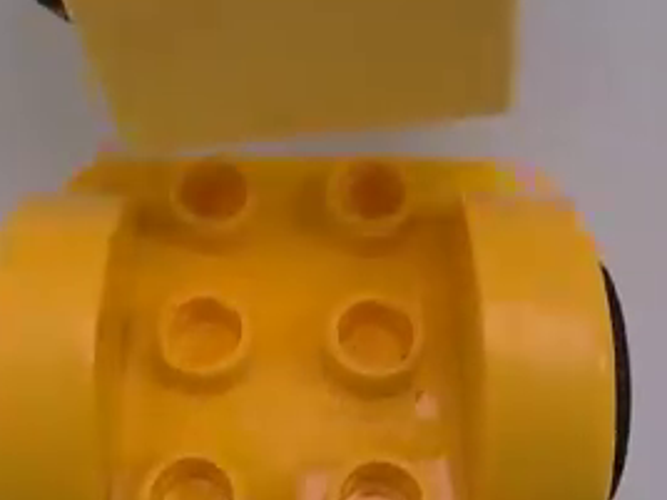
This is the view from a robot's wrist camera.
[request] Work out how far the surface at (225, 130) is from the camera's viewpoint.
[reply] 3.1in
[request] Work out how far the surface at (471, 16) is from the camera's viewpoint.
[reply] 2.8in
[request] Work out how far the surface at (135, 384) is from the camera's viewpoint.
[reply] 3.5in
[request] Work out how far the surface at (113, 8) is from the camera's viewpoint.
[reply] 2.7in
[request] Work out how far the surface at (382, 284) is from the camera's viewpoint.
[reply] 3.7in
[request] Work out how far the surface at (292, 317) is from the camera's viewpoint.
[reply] 3.6in
